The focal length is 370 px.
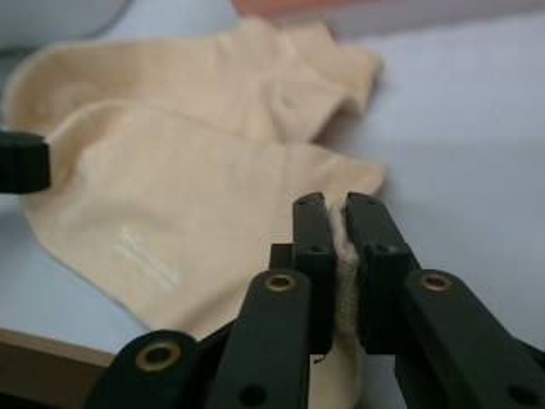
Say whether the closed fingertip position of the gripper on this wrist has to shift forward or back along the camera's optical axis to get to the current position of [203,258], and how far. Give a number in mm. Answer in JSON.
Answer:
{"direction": "forward", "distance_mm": 21}

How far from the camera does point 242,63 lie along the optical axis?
0.609 ft

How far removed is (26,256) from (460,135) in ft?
0.644

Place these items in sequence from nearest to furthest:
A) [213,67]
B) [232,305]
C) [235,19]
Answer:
1. [232,305]
2. [213,67]
3. [235,19]

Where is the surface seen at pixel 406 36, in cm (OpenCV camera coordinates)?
(6.2, -7.8, 16.6)

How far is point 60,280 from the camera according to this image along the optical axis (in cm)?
16.5

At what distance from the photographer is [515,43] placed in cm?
14.1

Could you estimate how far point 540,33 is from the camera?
5.48 inches

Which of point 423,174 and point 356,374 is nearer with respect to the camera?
point 356,374

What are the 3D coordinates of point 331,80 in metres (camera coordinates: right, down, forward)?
(0.026, -0.055, 0.162)

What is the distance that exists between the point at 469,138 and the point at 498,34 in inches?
2.25

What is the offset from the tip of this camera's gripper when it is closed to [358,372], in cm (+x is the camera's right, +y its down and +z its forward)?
(0.3, 3.6, -2.0)

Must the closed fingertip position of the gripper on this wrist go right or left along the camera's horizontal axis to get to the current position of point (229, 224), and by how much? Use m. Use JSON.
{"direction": "left", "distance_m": 0.034}

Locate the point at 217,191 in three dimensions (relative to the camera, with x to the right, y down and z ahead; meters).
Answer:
(-0.021, -0.005, 0.146)

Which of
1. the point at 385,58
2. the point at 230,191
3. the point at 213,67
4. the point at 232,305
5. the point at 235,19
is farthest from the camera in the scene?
the point at 235,19

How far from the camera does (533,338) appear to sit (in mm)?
90

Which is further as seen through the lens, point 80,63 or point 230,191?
point 80,63

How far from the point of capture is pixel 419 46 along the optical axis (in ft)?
0.523

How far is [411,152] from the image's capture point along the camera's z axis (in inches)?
5.23

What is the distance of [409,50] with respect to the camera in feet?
0.528

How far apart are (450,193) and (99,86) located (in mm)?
185

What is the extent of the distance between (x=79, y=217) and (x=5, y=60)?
21.6 centimetres

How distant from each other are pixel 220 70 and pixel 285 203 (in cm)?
9.6

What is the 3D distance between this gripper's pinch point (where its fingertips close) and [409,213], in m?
0.029

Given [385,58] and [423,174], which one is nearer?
[423,174]

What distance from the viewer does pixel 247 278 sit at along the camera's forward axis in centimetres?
11.8

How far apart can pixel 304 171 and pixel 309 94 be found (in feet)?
0.131
